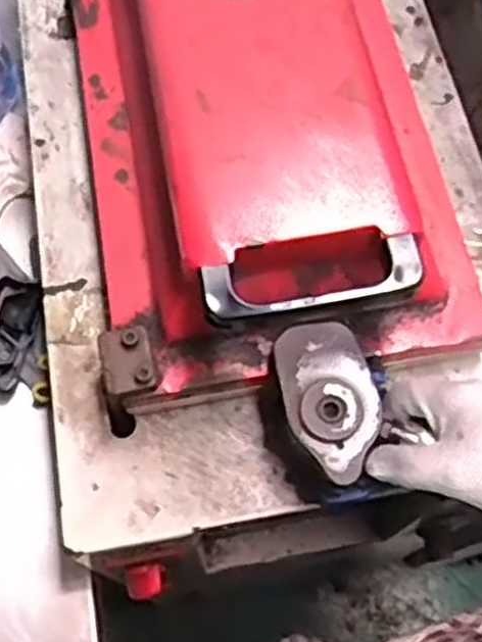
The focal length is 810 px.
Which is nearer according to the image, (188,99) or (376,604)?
(188,99)

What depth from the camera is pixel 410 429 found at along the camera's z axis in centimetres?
56.5

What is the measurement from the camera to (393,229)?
21.52 inches

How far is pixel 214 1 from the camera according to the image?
62.3 cm

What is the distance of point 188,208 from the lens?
1.793 ft

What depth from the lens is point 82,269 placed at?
2.217 ft

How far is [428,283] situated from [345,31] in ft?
0.683

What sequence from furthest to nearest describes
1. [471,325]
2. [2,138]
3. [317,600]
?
[317,600] > [2,138] > [471,325]

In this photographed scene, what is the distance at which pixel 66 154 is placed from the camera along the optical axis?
2.386 feet

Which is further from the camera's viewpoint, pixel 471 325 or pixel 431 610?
pixel 431 610

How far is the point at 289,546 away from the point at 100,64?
0.586 metres

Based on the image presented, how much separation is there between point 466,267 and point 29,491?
0.446 metres

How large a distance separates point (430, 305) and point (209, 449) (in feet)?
0.662

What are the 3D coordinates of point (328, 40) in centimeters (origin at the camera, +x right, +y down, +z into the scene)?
(6.7, -21.5, 60.6)

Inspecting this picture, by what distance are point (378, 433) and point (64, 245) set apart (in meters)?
0.308

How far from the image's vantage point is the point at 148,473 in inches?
24.22

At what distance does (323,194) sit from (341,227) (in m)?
0.027

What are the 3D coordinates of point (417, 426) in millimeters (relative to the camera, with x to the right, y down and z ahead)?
(122, 72, 564)

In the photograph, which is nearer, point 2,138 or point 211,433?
point 211,433

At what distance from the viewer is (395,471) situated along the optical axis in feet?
1.775

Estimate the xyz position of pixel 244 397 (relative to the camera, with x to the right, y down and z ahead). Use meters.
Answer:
(0.003, 0.059, 0.636)

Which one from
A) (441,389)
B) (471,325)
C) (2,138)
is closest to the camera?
(441,389)

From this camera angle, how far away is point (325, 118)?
1.900 ft
